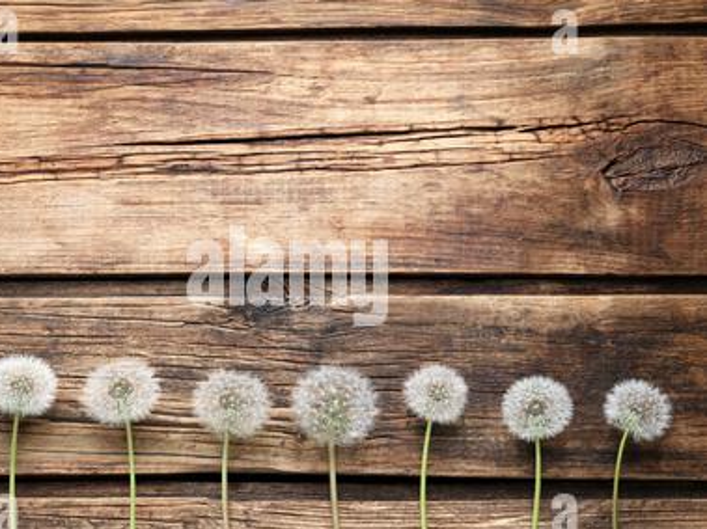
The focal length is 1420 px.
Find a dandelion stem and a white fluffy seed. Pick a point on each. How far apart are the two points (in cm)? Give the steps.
Dandelion stem: at (13, 492), depth ≈ 80.3 cm
White fluffy seed: at (334, 405), depth ≈ 78.9 cm
Offset across the image ≈ 18.8 cm
Depth offset = 80.3 - 78.9 = 1.4 cm
Straight-line distance = √(offset across the image² + depth offset²) = √(18.8² + 1.4²) = 18.9 cm
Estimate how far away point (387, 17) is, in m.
0.83
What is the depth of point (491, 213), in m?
0.82
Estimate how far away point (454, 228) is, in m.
0.82
